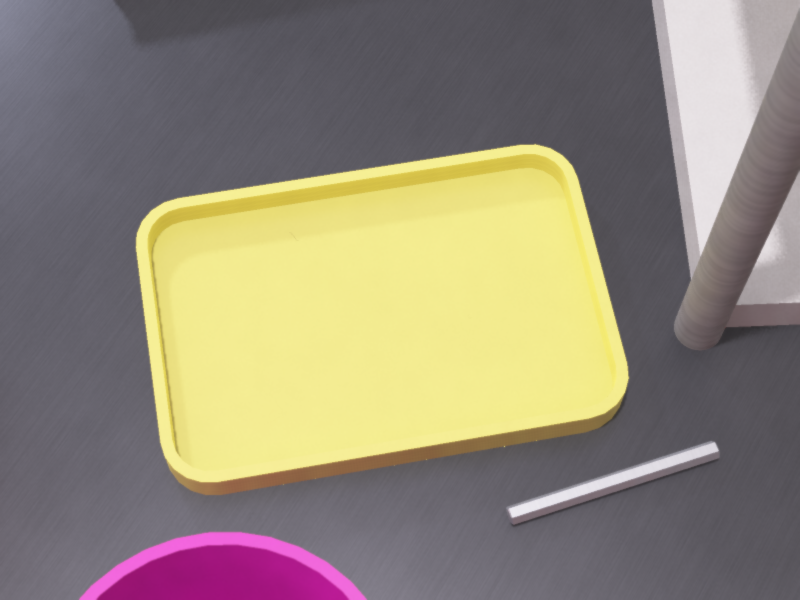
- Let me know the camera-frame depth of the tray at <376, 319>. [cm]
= 47.7
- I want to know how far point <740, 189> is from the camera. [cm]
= 39.4
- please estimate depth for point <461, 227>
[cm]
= 49.1
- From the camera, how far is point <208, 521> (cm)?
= 45.3
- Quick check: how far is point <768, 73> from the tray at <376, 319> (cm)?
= 15.0
